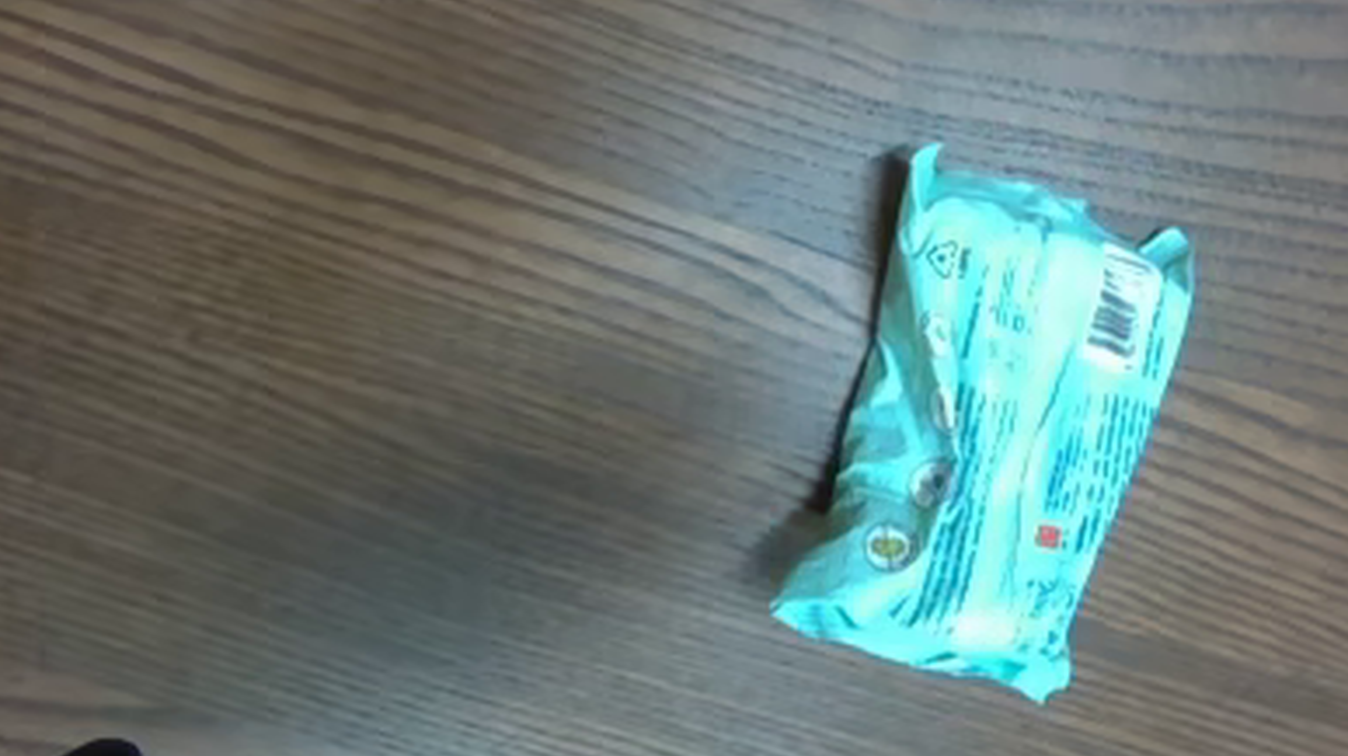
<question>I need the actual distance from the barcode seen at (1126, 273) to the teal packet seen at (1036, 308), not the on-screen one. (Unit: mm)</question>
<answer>25 mm</answer>
